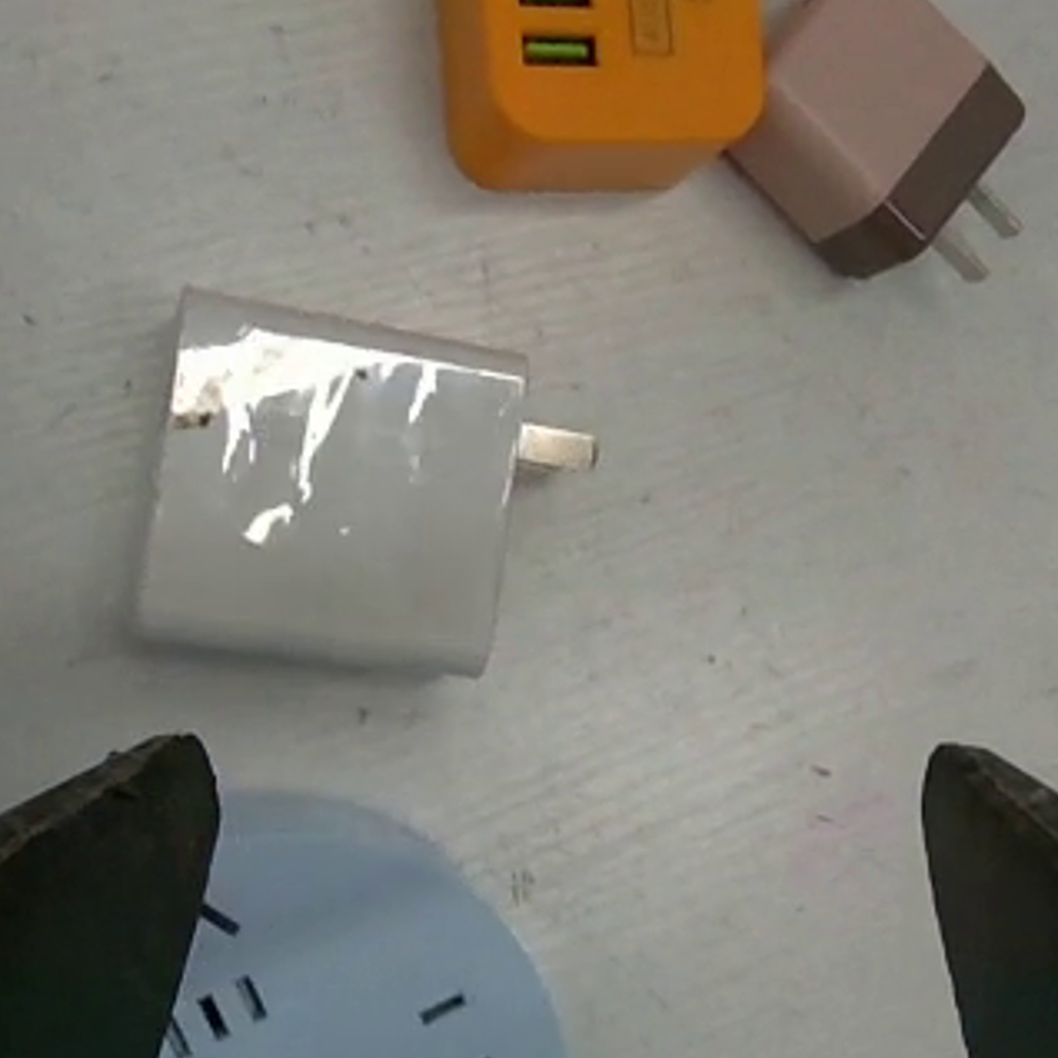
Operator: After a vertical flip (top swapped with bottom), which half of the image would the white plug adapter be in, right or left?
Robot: Left.
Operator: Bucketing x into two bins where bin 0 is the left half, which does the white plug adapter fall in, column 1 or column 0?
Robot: Column 0.
